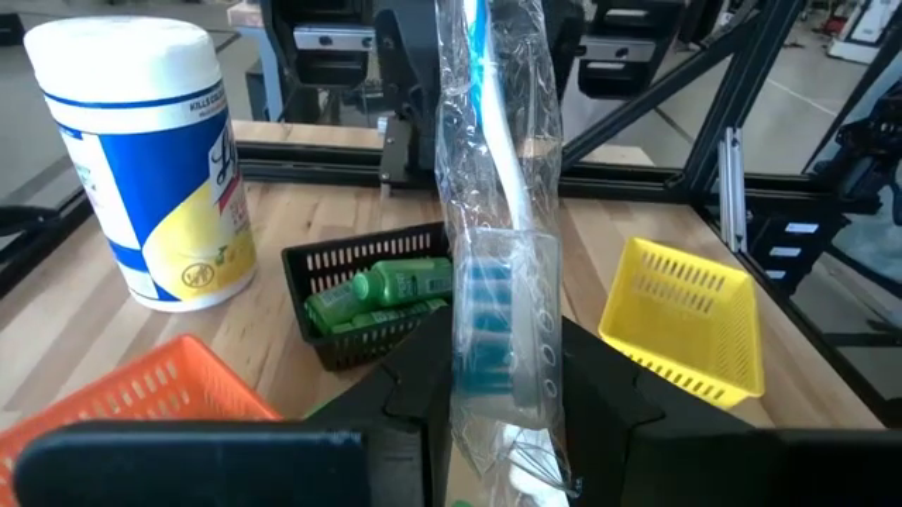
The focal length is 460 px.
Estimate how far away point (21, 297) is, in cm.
39.1
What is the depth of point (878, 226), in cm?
191.6
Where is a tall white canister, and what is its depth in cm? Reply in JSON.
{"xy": [127, 69], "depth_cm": 27.8}
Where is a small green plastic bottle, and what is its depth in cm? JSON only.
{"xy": [409, 280], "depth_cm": 38.8}
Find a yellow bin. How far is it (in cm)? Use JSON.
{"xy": [681, 311], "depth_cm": 45.0}
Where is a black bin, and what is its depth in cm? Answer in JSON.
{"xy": [324, 265], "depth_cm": 40.8}
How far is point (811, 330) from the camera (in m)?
0.451
